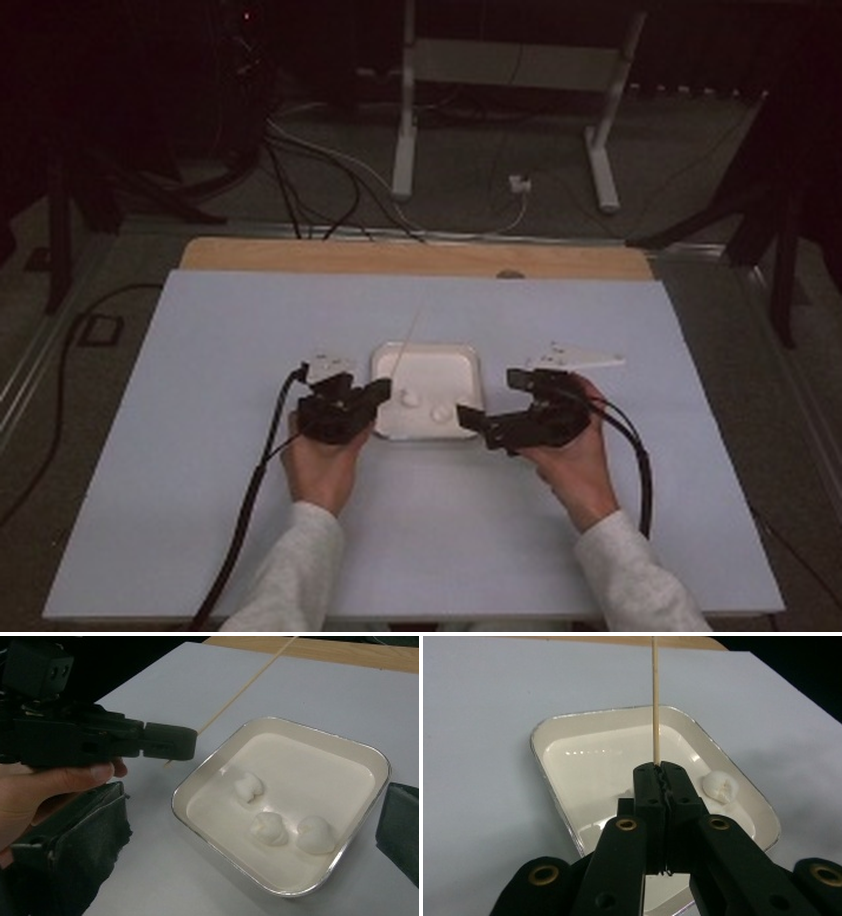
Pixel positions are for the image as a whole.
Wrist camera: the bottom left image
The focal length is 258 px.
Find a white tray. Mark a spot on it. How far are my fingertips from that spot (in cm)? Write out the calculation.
Where the fingertips would meet: at (245, 792), depth ~ 11.2 cm
White tray: at (361, 763), depth ~ 22.7 cm
Ahead = object depth - fingertip depth = 22.7 - 11.2 = 11.5 cm
Right of the fingertips ~ 11.3 cm
Down from the fingertips ~ -1.9 cm
Total distance = sqrt(ahead**2 + right**2 + down**2) = sqrt(11.5**2 + 11.3**2 + (-1.9)**2) = 16.2 cm
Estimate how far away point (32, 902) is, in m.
0.055
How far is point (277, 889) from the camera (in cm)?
18.0
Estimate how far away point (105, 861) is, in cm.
7.4
